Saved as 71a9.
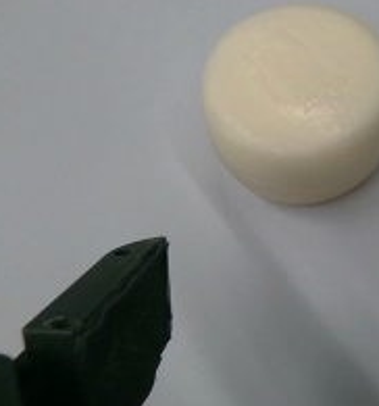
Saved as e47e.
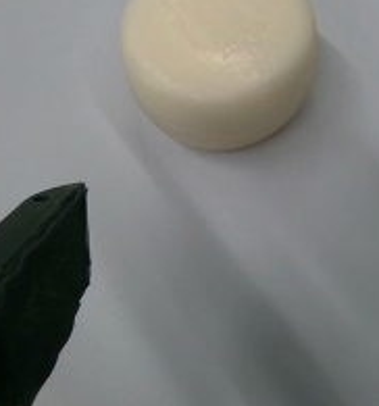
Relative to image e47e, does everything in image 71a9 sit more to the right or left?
Right.
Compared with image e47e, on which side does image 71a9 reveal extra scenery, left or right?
Left.
